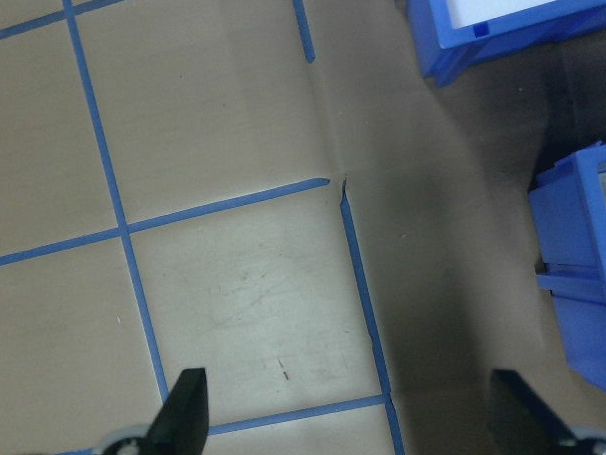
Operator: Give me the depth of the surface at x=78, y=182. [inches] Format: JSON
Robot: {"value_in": 19.8}
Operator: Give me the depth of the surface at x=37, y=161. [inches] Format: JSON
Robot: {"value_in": 20.0}
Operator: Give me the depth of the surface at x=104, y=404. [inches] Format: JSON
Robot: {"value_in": 20.3}
